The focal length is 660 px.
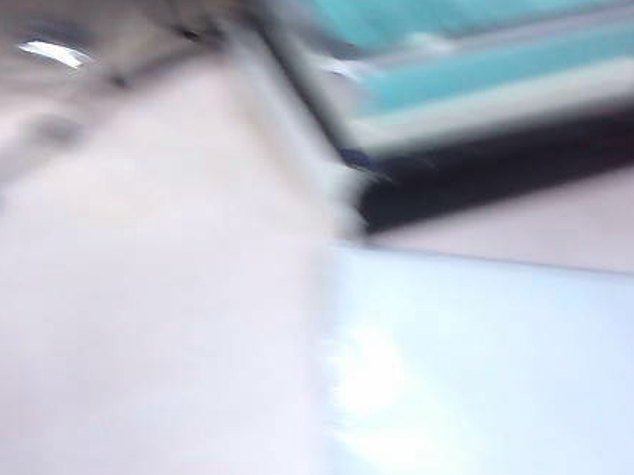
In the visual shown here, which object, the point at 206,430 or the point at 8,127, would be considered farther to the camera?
the point at 8,127

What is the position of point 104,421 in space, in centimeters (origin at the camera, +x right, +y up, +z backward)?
(-11.7, -10.2, -35.6)

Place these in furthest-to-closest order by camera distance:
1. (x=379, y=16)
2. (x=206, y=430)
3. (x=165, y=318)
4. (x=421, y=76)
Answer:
1. (x=379, y=16)
2. (x=421, y=76)
3. (x=165, y=318)
4. (x=206, y=430)

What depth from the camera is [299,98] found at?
48.6 centimetres

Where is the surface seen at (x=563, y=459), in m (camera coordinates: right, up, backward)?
(0.137, -0.125, -0.373)

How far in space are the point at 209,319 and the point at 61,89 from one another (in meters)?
0.26

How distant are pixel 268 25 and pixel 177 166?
0.13 m

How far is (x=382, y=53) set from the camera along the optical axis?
1.433 ft

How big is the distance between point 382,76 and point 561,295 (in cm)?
18.9

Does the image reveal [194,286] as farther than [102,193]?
No

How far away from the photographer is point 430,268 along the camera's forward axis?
0.46 meters

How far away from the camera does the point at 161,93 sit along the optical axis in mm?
548

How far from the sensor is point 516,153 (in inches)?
19.14

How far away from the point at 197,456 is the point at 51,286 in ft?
0.49

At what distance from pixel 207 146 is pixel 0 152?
151mm

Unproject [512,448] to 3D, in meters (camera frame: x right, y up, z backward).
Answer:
(0.110, -0.119, -0.374)

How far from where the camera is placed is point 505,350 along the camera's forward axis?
0.42 metres

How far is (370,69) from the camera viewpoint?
427 mm

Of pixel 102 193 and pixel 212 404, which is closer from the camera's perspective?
pixel 212 404

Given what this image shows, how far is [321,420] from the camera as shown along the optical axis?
37.1cm

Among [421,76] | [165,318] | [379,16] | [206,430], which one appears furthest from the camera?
[379,16]

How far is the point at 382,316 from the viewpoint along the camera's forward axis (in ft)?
1.39

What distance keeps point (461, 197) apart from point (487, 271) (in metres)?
0.06
